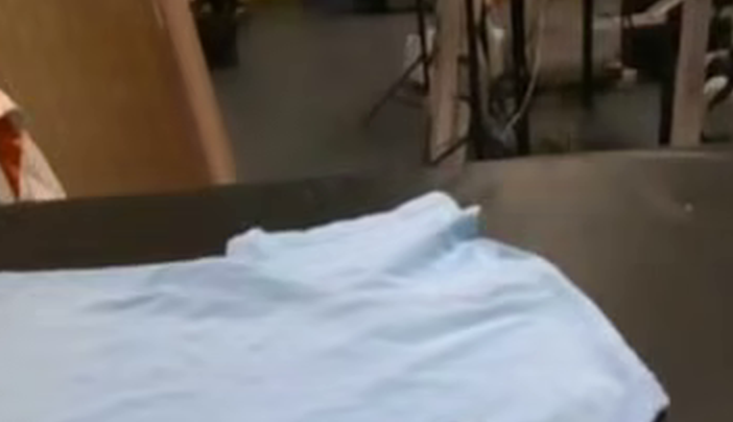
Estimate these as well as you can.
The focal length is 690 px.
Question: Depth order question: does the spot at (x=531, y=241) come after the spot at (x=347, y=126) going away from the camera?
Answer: No

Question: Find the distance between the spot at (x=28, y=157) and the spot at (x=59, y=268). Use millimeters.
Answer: 871

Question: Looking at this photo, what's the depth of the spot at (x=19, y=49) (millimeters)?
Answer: 1814

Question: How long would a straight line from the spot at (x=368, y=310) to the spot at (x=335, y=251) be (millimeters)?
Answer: 79

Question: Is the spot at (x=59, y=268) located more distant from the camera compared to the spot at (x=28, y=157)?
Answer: No

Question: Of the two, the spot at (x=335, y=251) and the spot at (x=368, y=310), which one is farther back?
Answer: spot at (x=335, y=251)

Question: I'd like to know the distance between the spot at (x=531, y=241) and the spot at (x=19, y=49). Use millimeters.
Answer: 1718

